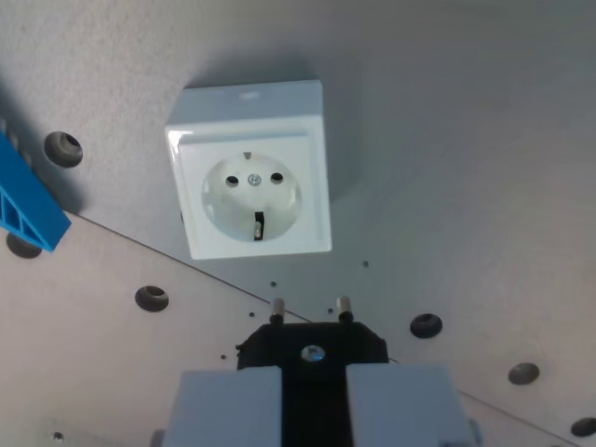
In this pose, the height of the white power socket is 51 mm.
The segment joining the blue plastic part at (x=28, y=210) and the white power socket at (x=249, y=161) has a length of 103 mm.
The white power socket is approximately 60 mm in width.
